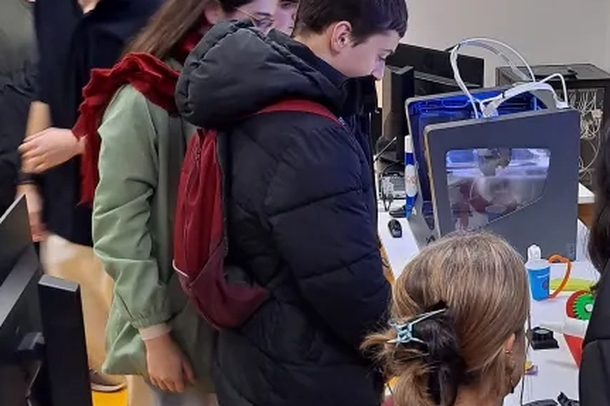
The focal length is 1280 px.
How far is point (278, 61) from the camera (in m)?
2.047
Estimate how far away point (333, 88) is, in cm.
209.5
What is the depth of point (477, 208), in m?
2.843
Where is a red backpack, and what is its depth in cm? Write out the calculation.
Location: (211, 229)
Endpoints: (203, 317), (262, 111)
Apparent size = sqrt((262 - 203)**2 + (317 - 111)**2) = 214 px
Actual size ~ 35.5 cm
Distance from the camera = focal length * actual size / apparent size = 1280 * 35.5 / 214 = 212.3 cm
